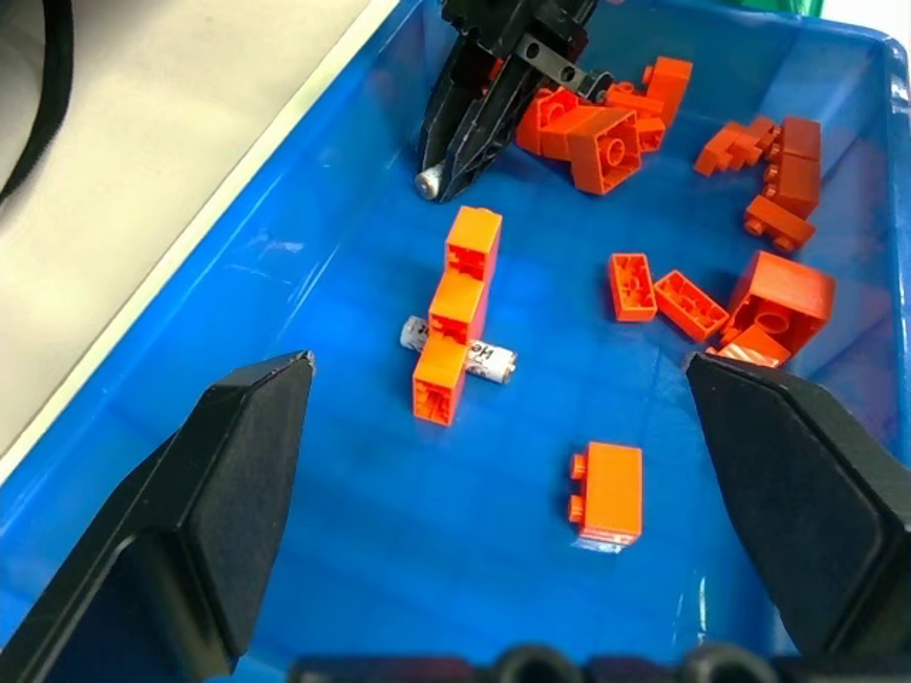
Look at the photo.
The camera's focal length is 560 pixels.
> If someone said the battery @ (x=491, y=362) is to the right of the glossy orange plastic brick @ (x=691, y=309) in this photo, would they be wrong?
Options: yes | no
yes
> If you reflected this image in a mirror held along its side edge, would the reflection show the battery @ (x=491, y=362) to the left or right of the glossy orange plastic brick @ (x=691, y=309)?
Options: right | left
right
